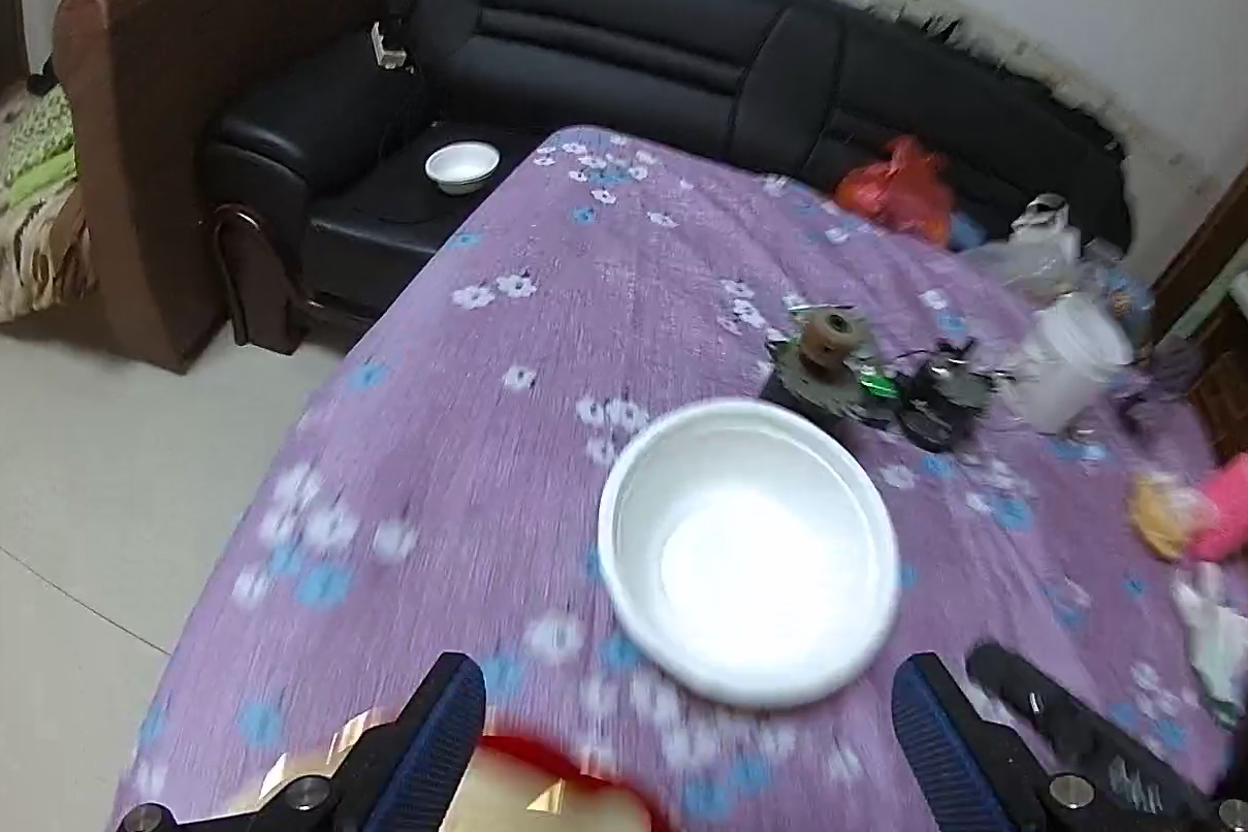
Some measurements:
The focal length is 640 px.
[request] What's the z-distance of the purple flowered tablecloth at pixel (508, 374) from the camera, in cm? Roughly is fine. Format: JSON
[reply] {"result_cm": 37}
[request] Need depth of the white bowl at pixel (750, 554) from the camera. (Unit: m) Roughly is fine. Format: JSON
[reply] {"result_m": 0.34}
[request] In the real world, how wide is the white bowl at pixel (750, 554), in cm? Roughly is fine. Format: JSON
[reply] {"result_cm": 15}
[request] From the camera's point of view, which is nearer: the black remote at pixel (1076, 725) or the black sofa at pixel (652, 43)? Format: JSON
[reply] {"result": "black remote"}
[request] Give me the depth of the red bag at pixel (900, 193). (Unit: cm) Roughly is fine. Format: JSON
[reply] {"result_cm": 101}
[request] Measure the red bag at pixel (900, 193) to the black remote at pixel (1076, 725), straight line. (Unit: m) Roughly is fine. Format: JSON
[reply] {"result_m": 1.06}
